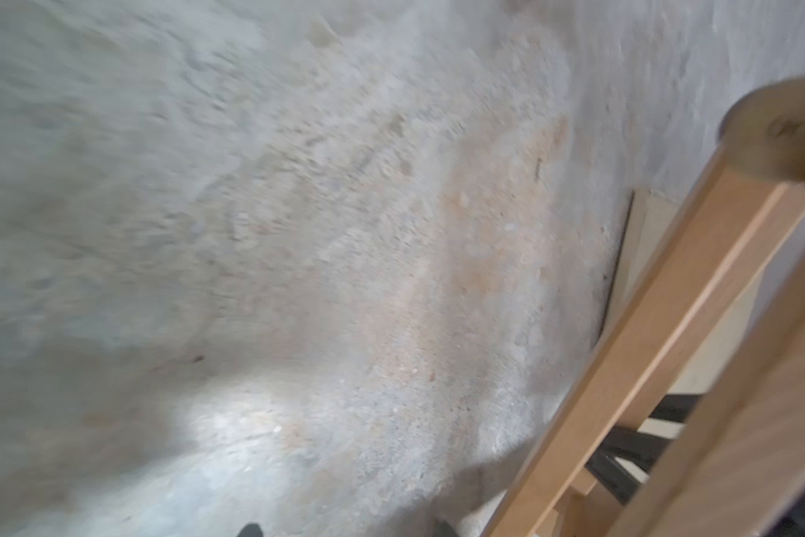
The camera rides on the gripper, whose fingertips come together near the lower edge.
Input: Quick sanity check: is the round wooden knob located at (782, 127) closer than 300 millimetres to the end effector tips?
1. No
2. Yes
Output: 2
